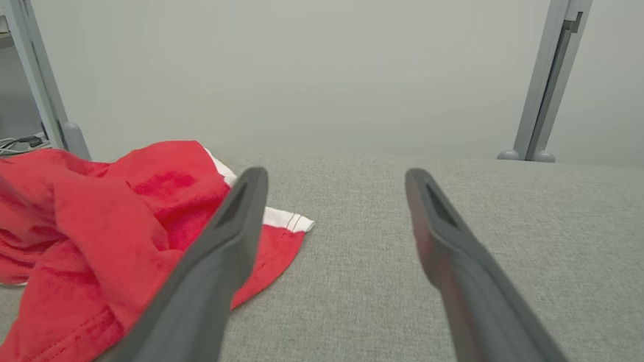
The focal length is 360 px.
How far away from the viewer does the surface at <160, 150> sit?
35.7 cm
From the camera, how far is the surface at <127, 149>?
86.0 cm
What is the depth value of the surface at <589, 282>?
23.6 cm
